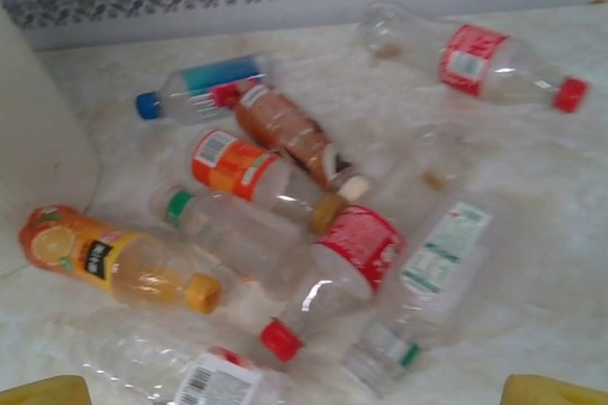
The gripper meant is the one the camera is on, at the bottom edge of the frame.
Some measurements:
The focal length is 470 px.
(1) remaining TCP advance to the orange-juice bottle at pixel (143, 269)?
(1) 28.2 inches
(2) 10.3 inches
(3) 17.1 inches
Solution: 2
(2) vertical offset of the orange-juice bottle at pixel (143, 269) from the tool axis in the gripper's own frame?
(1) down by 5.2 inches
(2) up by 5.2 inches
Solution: 1
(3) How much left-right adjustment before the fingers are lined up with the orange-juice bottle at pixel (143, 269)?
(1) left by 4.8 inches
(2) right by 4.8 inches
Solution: 1
